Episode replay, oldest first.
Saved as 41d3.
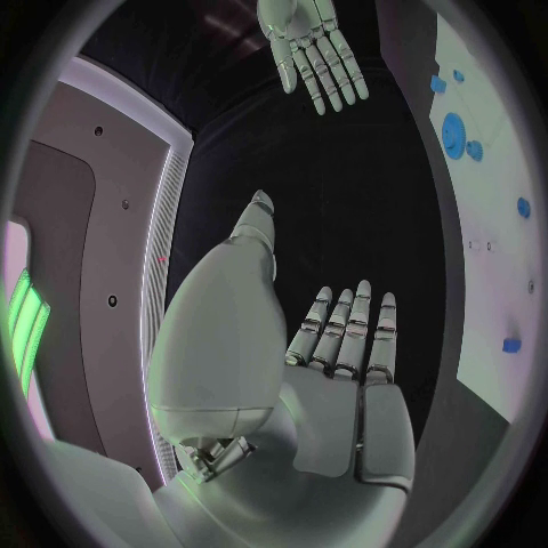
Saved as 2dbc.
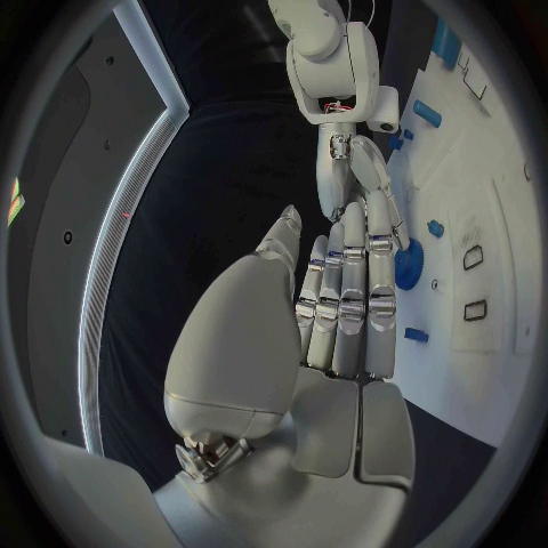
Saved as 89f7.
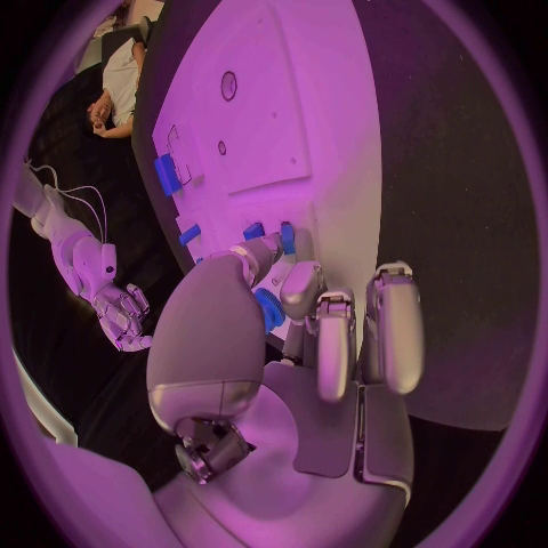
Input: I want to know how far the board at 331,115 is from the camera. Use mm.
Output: 78
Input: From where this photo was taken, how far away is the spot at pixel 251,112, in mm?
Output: 99
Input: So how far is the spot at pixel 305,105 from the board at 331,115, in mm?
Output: 20
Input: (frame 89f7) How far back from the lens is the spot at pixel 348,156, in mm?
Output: 86
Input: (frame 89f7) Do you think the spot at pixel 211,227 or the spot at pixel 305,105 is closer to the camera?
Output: spot at pixel 305,105
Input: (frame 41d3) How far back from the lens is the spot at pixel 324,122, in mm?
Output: 562
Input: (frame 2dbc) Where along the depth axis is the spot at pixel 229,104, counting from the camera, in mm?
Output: 960
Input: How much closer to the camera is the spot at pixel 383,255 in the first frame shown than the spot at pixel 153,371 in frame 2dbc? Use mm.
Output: 194
